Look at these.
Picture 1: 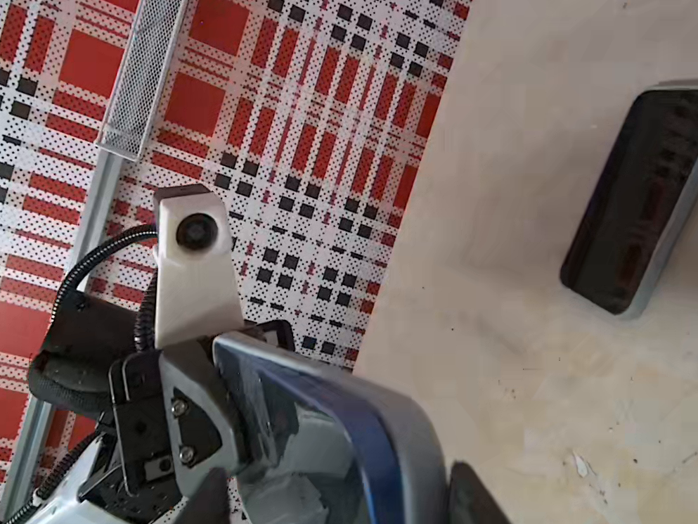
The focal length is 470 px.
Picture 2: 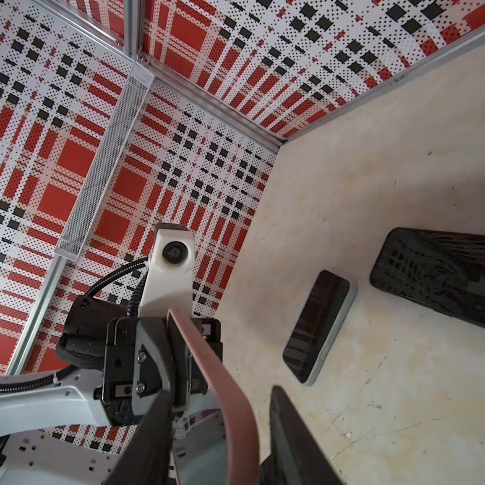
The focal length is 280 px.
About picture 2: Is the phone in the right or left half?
Right.

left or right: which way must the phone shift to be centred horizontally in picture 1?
Left.

